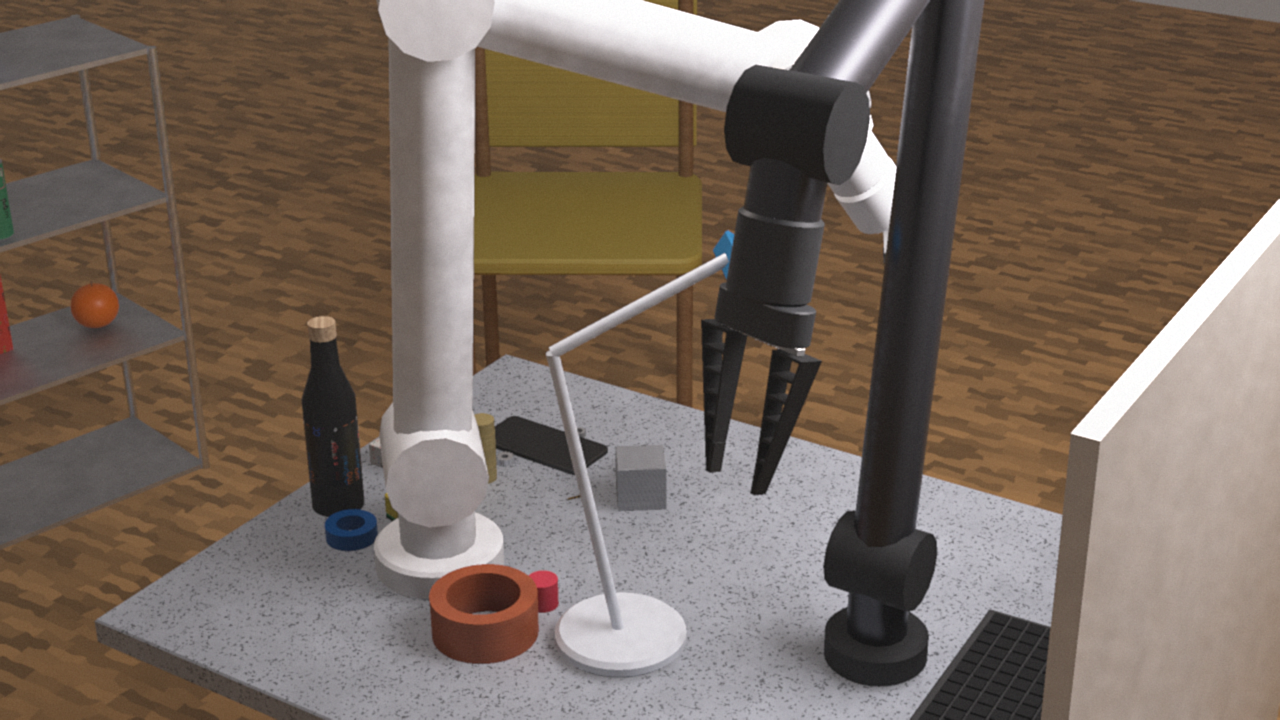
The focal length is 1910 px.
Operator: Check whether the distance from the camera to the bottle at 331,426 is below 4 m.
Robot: yes
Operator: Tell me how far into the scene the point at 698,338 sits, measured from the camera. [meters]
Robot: 4.01 m
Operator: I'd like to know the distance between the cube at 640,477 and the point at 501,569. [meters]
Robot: 0.24 m
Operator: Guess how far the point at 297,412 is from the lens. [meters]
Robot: 3.73 m
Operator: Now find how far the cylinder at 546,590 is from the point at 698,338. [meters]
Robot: 2.06 m
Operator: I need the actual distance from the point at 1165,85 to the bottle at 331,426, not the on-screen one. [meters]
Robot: 3.89 m
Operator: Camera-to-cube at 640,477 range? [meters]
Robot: 2.15 m
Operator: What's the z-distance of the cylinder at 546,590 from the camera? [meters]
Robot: 1.98 m
